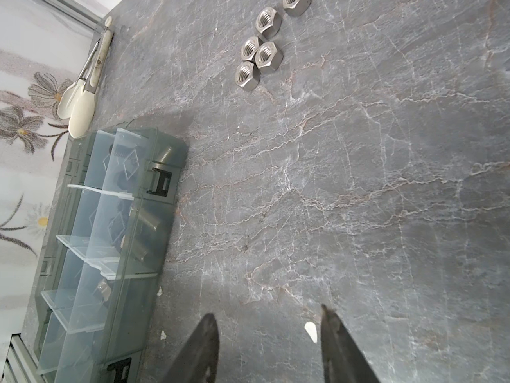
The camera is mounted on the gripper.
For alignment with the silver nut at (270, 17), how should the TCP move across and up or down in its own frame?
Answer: 0.6 centimeters right / 10.1 centimeters up.
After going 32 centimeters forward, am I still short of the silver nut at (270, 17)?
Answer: No.
